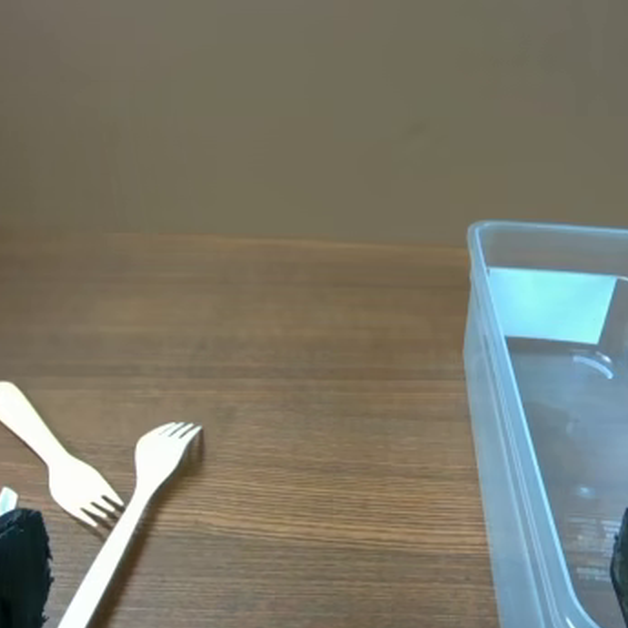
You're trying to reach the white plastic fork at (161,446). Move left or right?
left
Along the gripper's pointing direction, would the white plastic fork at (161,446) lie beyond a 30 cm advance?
No.
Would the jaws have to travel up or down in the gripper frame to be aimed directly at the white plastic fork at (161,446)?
Down.
